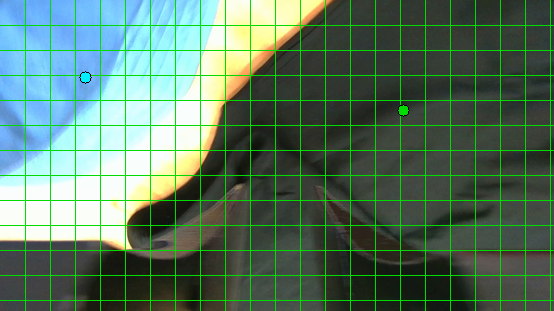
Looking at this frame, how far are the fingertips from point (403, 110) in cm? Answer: Approximately 14.5 centimeters
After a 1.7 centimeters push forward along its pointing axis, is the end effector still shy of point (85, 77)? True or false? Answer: True
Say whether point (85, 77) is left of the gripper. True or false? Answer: True
